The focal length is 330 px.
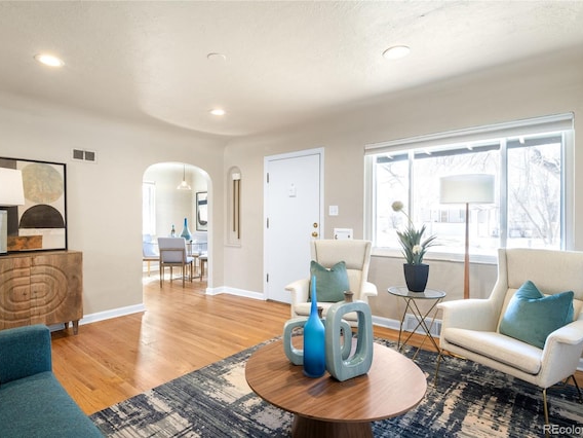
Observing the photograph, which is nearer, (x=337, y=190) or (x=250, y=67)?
(x=250, y=67)

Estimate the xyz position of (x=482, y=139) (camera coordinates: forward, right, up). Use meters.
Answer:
(3.08, 1.73, 0.72)

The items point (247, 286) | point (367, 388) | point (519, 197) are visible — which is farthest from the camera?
point (247, 286)

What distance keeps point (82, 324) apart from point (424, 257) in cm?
376

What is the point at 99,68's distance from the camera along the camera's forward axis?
2.53 meters

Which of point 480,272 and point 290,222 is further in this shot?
point 290,222

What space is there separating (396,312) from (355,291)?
2.16 feet

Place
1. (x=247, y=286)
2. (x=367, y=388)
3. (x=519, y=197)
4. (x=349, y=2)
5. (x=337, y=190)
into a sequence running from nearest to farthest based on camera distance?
1. (x=367, y=388)
2. (x=349, y=2)
3. (x=519, y=197)
4. (x=337, y=190)
5. (x=247, y=286)

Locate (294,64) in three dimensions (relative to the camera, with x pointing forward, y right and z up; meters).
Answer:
(2.54, 0.02, 1.17)

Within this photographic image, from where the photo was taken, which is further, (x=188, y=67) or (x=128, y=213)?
(x=128, y=213)

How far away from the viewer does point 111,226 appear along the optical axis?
3.97 m

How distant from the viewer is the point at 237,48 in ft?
7.53

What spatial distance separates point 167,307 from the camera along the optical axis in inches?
173

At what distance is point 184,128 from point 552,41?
3667 millimetres

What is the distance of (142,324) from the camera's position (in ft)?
12.2

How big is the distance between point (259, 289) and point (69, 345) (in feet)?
7.99

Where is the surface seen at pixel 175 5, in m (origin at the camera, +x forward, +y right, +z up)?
(1.83, -0.64, 1.18)

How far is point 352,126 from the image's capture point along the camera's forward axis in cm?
389

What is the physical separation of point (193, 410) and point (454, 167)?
3.07 metres

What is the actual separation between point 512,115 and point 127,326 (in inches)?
169

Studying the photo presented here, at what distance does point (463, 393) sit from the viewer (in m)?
2.28

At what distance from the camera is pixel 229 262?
5265 millimetres

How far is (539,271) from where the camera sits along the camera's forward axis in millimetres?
2475
